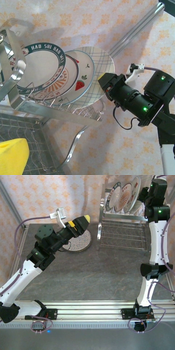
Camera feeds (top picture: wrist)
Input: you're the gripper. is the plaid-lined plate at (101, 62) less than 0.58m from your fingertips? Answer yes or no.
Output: Yes.
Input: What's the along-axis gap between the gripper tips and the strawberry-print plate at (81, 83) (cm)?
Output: About 34.5cm.
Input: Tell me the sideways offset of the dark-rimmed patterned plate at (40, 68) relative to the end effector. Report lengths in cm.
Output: 16.5cm left.
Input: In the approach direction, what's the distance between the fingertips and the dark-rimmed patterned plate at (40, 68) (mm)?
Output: About 319mm.
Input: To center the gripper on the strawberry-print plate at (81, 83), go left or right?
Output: Left.
